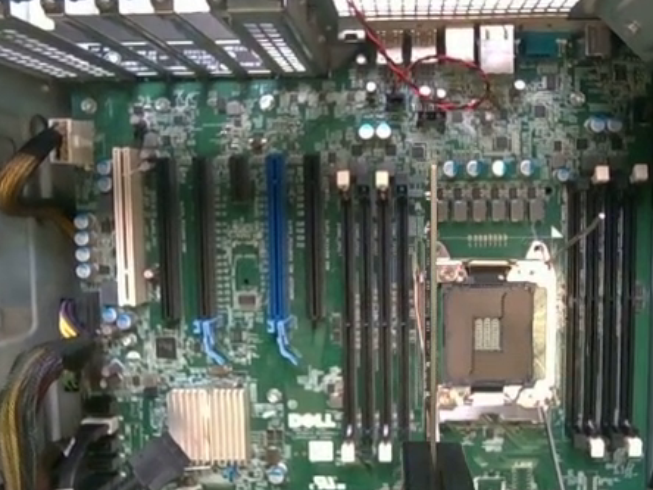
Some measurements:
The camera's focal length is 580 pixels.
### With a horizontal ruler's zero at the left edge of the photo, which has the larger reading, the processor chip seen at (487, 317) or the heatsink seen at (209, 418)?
the processor chip

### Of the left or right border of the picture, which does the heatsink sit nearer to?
left

